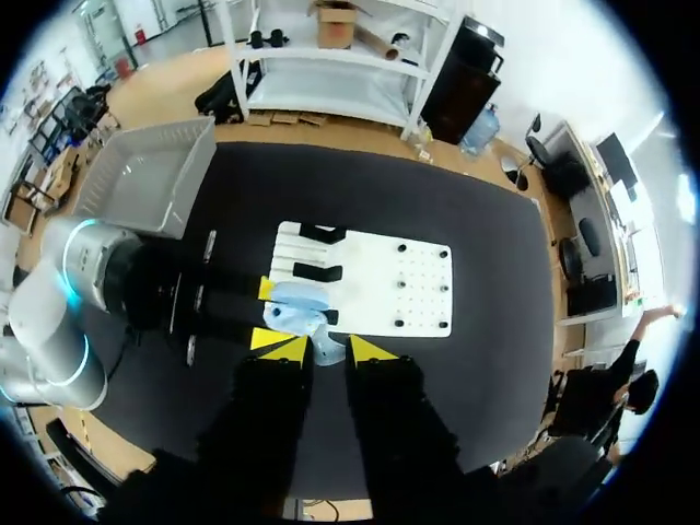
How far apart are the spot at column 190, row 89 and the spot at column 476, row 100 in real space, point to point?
It comes to 2495 mm.
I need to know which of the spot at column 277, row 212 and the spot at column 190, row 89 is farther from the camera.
The spot at column 190, row 89 is farther.
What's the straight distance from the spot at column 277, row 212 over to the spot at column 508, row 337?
That's roughly 502 mm.
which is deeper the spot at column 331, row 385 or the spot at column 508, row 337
The spot at column 508, row 337.
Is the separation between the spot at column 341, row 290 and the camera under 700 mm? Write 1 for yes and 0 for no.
1
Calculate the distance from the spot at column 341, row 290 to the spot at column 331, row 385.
About 144 mm, straight-line.
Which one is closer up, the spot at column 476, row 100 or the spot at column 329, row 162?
Pretty sure it's the spot at column 329, row 162.
